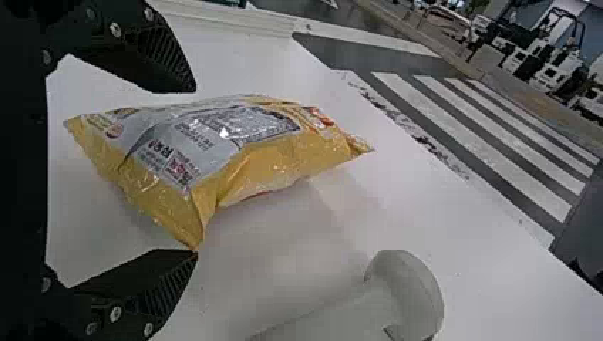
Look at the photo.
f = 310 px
(1) What distance separates pixel (433, 47) from the camera, in metres? Roughly is fine. Number only.
Solution: 6.2
(2) Tell me how far into the scene pixel (580, 267) sits, measured from the camera. Report lengths in metres. Roughly is fine. Number only.
Solution: 2.0
(3) what is distance of pixel (266, 19) to the camera
Report lengths in metres. Roughly is fine. Number only.
Solution: 0.7
(4) depth from camera for pixel (515, 168)
Report lengths in metres. Roughly is fine. Number only.
Solution: 2.9
(5) Is pixel (202, 36) more distant from the camera than 0.3 m? Answer yes or no.
Solution: Yes.
(6) Range to pixel (529, 229), in metres? Roughly is fine. Number only.
Solution: 2.1
(7) Measure pixel (580, 267) to pixel (202, 36), straight line. Report lengths in metres. Roughly is fine. Number only.
Solution: 2.6
